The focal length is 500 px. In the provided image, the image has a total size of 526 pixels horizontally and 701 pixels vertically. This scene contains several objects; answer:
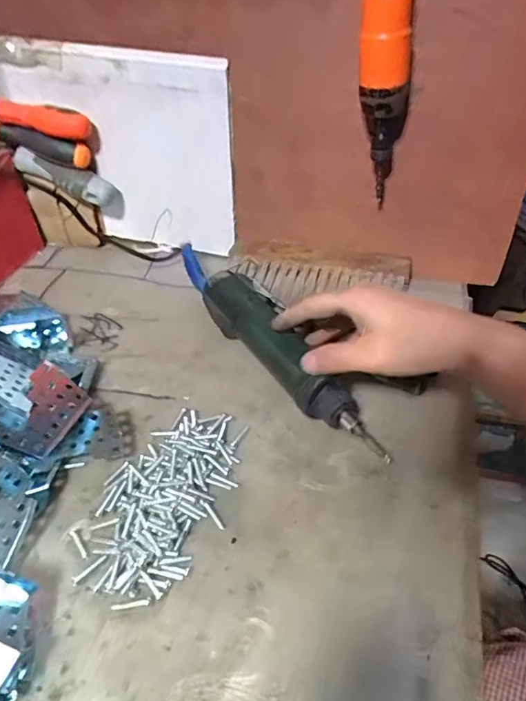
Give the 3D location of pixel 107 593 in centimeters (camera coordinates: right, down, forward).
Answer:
(-9.2, 14.4, 29.9)

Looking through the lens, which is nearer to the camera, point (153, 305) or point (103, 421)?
point (103, 421)

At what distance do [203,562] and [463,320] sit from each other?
0.227m

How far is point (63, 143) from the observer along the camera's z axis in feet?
1.752

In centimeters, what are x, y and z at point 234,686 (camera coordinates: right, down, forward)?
(-1.5, 17.7, 26.2)

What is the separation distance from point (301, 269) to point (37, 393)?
28.4 cm

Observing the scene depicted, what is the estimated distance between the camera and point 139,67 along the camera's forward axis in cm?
48.0

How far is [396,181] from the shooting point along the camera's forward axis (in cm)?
48.9

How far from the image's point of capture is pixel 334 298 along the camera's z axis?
356 millimetres

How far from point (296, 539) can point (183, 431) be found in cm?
12.0

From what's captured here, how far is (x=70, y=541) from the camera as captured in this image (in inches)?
12.99

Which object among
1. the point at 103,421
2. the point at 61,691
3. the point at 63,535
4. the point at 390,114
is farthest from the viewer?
the point at 390,114

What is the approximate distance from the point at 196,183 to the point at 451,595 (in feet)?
1.511

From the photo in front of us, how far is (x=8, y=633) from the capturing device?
0.878 ft

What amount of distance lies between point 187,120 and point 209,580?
0.421 m

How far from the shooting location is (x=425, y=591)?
0.293 metres

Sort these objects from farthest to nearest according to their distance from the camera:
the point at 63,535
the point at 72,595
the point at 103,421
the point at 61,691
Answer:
the point at 103,421, the point at 63,535, the point at 72,595, the point at 61,691

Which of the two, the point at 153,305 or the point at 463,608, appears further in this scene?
the point at 153,305

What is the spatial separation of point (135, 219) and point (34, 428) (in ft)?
1.039

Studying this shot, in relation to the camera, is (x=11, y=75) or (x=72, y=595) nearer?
(x=72, y=595)

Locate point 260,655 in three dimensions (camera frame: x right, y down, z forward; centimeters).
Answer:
(-0.1, 16.7, 27.2)

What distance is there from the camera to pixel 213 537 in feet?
1.065

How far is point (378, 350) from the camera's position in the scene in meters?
0.333
